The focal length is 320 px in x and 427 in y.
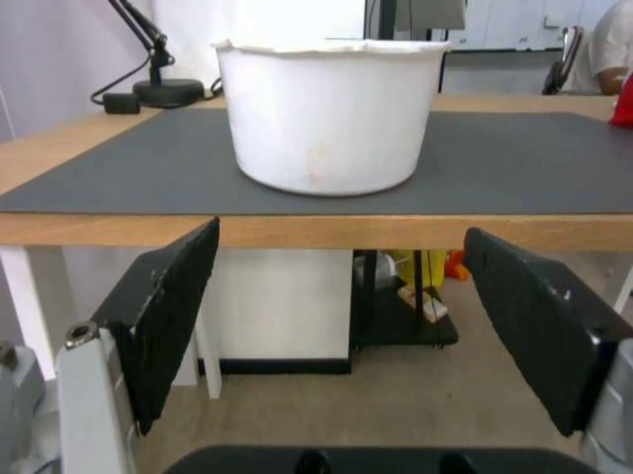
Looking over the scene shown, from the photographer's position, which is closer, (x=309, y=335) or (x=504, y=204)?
(x=504, y=204)

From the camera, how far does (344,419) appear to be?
1.081 meters

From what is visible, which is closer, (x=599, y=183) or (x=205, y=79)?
(x=599, y=183)

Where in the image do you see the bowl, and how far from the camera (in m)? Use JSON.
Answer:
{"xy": [330, 119], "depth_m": 0.257}

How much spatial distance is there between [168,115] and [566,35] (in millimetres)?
2629

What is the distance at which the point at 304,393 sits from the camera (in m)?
1.152

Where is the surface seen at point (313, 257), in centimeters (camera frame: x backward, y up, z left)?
(-106.5, -5.2, 1.6)

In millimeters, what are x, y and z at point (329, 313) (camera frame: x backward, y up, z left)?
(-1135, -203, -39)

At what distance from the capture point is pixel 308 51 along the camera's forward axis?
9.02 inches

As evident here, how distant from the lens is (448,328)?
132.4 cm

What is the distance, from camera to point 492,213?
27.9 cm

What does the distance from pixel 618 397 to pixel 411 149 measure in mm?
251

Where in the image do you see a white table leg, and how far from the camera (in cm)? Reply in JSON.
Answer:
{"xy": [20, 297], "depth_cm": 35.3}

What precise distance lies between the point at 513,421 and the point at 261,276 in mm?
936

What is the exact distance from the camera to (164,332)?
9.0cm

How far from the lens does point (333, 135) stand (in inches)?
10.38

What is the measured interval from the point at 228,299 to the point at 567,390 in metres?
1.102

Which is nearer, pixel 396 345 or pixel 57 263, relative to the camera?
pixel 57 263

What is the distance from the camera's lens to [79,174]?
324mm
